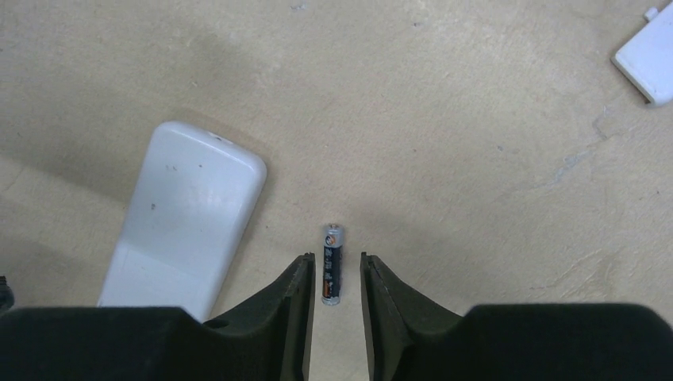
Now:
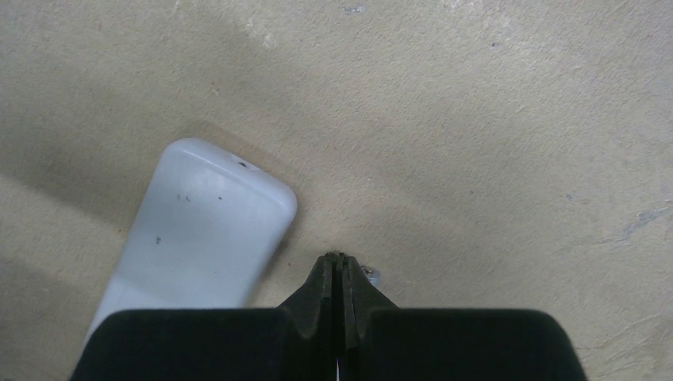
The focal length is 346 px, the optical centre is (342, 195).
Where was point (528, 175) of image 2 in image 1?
[462, 132]
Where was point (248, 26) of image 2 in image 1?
[216, 29]
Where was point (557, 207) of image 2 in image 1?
[491, 158]
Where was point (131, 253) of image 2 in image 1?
[132, 220]
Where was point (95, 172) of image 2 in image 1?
[102, 159]
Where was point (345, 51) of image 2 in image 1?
[295, 41]
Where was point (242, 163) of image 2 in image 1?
[218, 138]
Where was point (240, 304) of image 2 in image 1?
[224, 259]
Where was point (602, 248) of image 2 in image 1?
[538, 192]
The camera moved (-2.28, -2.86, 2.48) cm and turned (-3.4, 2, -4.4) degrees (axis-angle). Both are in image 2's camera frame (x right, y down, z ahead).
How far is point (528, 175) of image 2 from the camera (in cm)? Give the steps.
Match in image 1: (462, 132)
Lens distortion: small
Corrected for the turn = (462, 132) rotated by (3.4, -2, 4.4) degrees = (455, 120)
Shift in x = 455 − 528 = -73 px
Pixels from centre = 455 − 342 = 113 px
Depth = (focal length × move right − pixels from centre × move ahead) / shift = (346 × (-2.28) − 113 × 2.48) / (-73) = (-788.88 − 280.24) / (-73) = -1069.12 / (-73) = 14.6 cm
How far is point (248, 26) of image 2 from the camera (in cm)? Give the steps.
Match in image 1: (216, 29)
Lens distortion: small
Corrected for the turn = (216, 29) rotated by (3.4, -2, 4.4) degrees = (212, -10)
Shift in x = 212 − 248 = -36 px
Pixels from centre = 212 − 342 = -130 px
Depth = (focal length × move right − pixels from centre × move ahead) / shift = (346 × (-2.28) − (-130) × 2.48) / (-36) = (-788.88 − (-322.4)) / (-36) = -466.48 / (-36) = 13.0 cm
